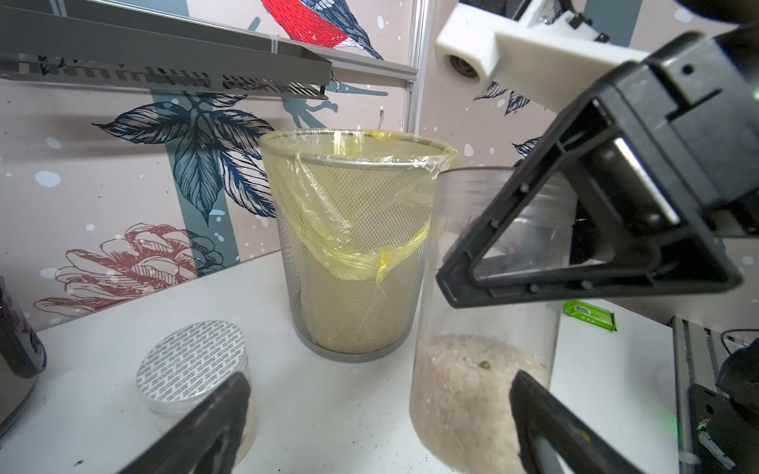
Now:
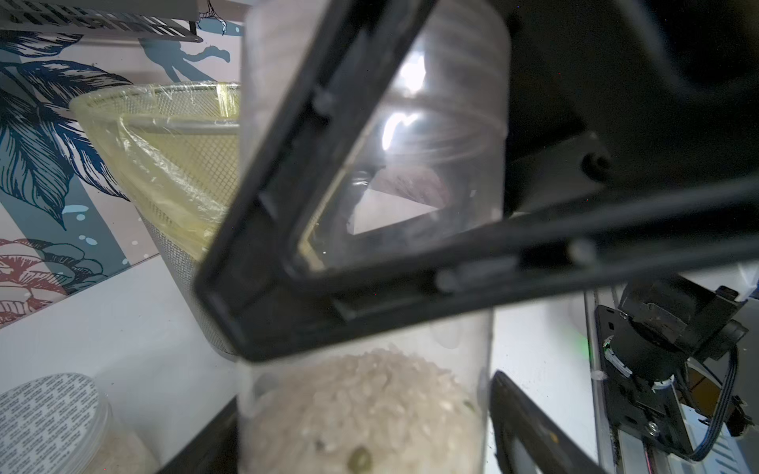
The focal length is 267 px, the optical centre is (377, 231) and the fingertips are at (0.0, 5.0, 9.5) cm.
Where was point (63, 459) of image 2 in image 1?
[227, 374]
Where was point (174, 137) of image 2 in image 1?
[327, 168]
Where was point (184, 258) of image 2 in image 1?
[299, 257]
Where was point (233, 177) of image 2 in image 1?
[355, 199]
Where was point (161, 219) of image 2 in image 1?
[298, 224]
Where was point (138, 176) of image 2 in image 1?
[297, 192]
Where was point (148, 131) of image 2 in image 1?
[313, 163]
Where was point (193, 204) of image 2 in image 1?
[327, 215]
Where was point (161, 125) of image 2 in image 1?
[322, 160]
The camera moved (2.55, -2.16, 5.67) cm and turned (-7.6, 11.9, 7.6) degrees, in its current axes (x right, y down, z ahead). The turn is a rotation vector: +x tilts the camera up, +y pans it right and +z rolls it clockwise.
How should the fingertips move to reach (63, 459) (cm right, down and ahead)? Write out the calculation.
In image 1: (227, 374)
Lens distortion: small
Without the rotation = (227, 374) rotated by (7.6, -11.9, -7.6) degrees = (179, 371)
Shift in x = 179 - 63 = 116 px
Pixels from centre = 179 - 377 = -198 px
Depth = (focal length * move right - pixels from centre * move ahead) / shift = (267 * 2.55 - (-198) * 5.67) / 116 = (680.85 - (-1122.66)) / 116 = 1803.51 / 116 = 15.5 cm
Right of the camera: about -18.3 cm
Down from the camera: about 12.4 cm
Offset = (right, down, depth) - fingertips = (-18.3, 12.4, 15.5) - (0.0, 5.0, 9.5) = (-18.3, 7.4, 6.0) cm
Is that point where the fingertips would close? no
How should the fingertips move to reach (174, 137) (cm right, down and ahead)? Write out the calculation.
In image 1: (327, 168)
Lens distortion: small
Without the rotation = (327, 168) rotated by (7.6, -11.9, -7.6) degrees = (251, 135)
Shift in x = 251 - 174 = 77 px
Pixels from centre = 251 - 377 = -126 px
Depth = (focal length * move right - pixels from centre * move ahead) / shift = (267 * 2.55 - (-126) * 5.67) / 77 = (680.85 - (-714.42)) / 77 = 1395.27 / 77 = 18.1 cm
Right of the camera: about -13.8 cm
Down from the camera: about -6.0 cm
Offset = (right, down, depth) - fingertips = (-13.8, -6.0, 18.1) - (0.0, 5.0, 9.5) = (-13.8, -11.0, 8.6) cm
Is that point where the fingertips would close? no
